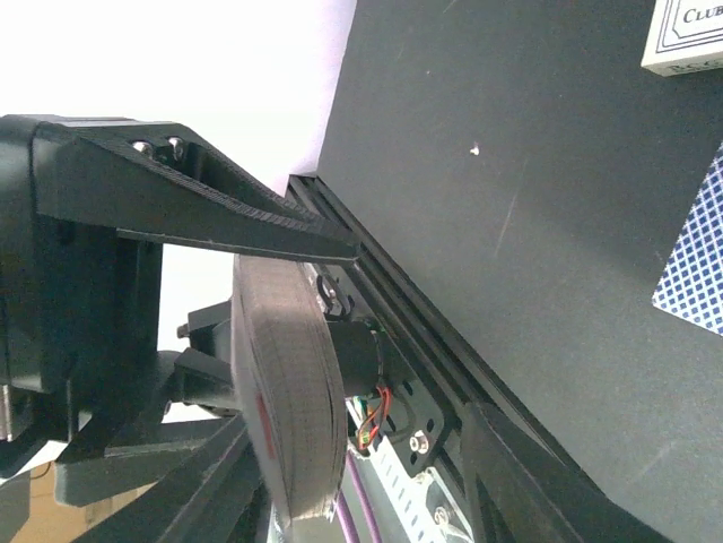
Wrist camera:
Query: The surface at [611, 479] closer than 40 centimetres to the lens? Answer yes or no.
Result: Yes.
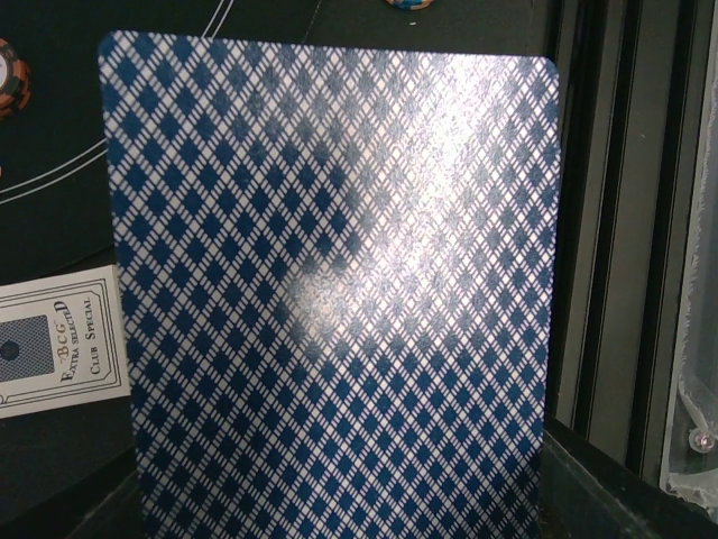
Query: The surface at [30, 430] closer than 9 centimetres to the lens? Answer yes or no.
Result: No.
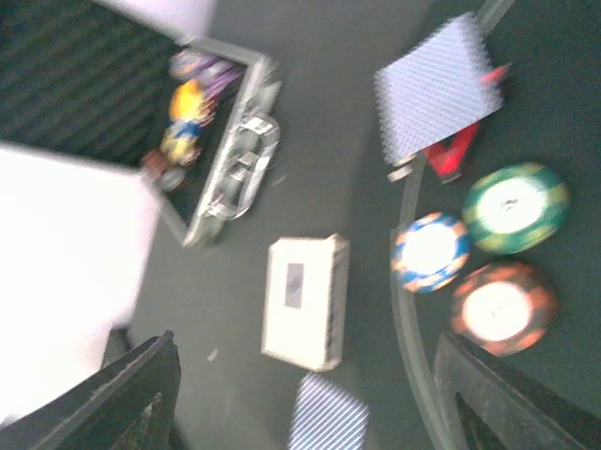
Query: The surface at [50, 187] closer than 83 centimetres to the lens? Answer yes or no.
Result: Yes.
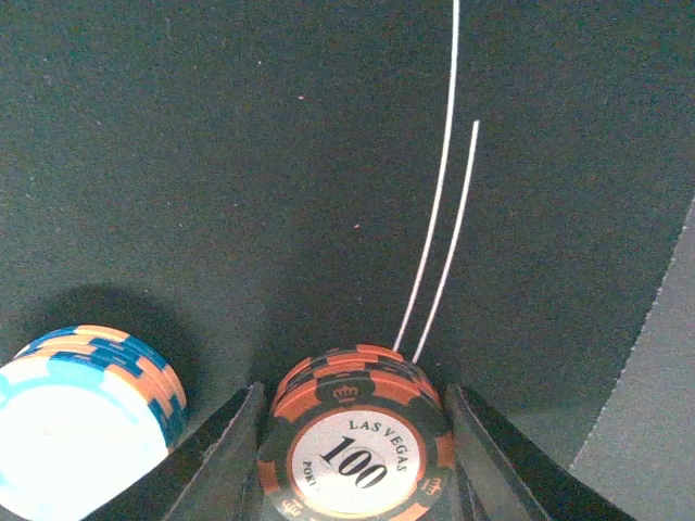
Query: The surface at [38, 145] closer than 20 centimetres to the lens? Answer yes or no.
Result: Yes.
